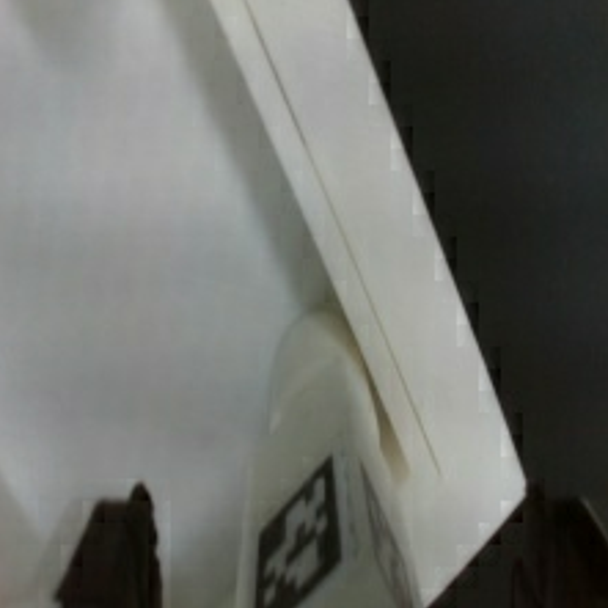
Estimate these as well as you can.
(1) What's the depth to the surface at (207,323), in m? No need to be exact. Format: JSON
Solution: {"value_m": 0.15}
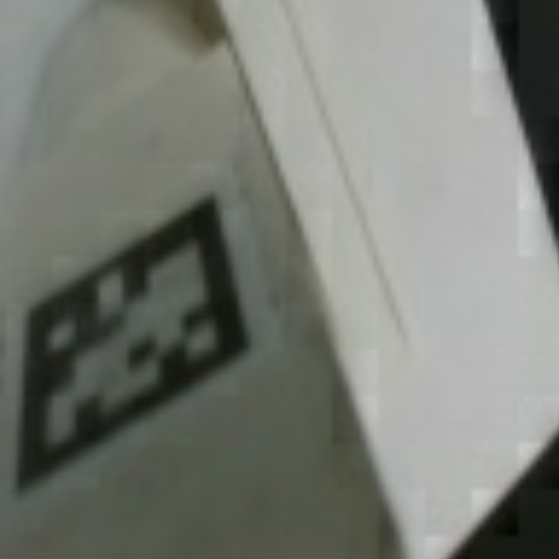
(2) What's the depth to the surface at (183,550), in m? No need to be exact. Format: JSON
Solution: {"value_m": 0.06}
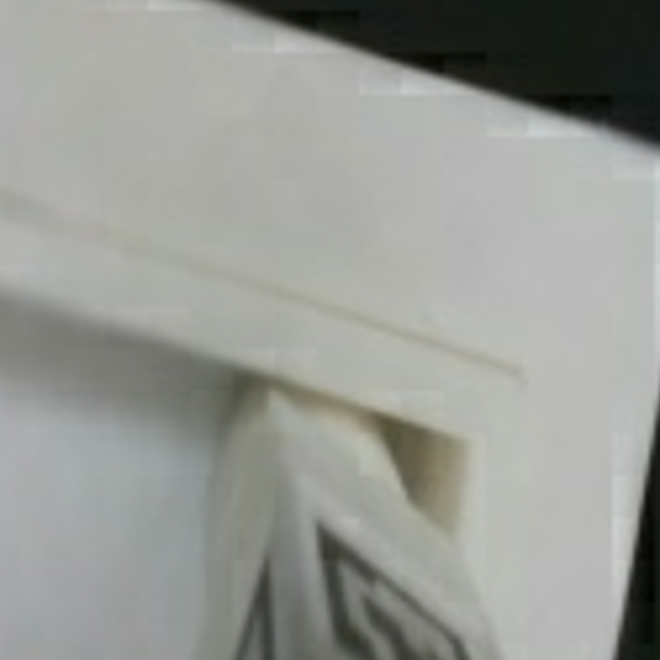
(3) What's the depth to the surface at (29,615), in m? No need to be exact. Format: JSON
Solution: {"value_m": 0.15}
